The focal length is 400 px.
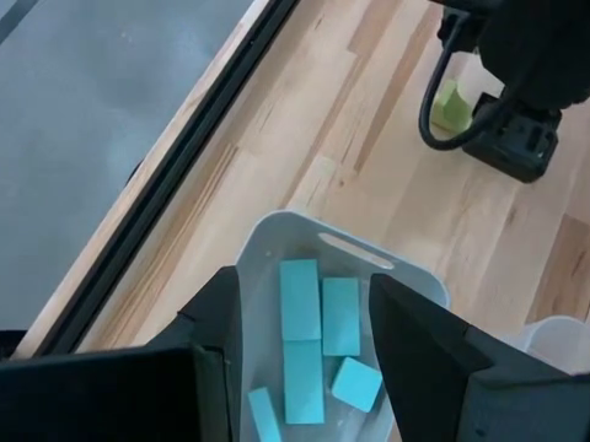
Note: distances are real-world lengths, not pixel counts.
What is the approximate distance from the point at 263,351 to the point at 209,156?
183 millimetres

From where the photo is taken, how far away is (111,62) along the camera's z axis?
1441 mm

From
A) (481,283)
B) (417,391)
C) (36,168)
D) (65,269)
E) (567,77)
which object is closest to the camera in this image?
(417,391)

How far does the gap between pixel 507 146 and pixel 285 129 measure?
0.20 m

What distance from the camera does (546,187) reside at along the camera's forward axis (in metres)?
0.36

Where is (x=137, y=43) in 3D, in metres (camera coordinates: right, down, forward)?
(-0.580, -0.653, 1.461)

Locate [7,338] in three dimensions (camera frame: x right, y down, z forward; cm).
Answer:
(-24.2, 9.9, 33.3)

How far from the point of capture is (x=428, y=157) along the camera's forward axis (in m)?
0.37

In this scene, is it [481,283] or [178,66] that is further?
[178,66]

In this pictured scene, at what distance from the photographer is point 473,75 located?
0.40m

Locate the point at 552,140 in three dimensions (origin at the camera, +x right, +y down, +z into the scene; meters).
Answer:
(0.174, -0.055, 0.267)

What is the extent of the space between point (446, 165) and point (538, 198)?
8.7cm

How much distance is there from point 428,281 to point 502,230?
0.432 ft

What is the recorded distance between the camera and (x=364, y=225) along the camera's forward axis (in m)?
0.35

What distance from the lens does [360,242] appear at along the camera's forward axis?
267 mm

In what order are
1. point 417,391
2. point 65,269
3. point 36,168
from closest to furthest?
point 417,391
point 65,269
point 36,168

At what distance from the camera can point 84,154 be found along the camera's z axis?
1.34 meters

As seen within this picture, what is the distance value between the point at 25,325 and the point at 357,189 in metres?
1.24

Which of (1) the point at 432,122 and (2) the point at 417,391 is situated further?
(1) the point at 432,122

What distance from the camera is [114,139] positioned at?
4.430 ft

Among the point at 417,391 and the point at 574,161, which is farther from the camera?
the point at 574,161

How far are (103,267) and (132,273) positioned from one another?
23mm

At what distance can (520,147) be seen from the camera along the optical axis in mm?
261
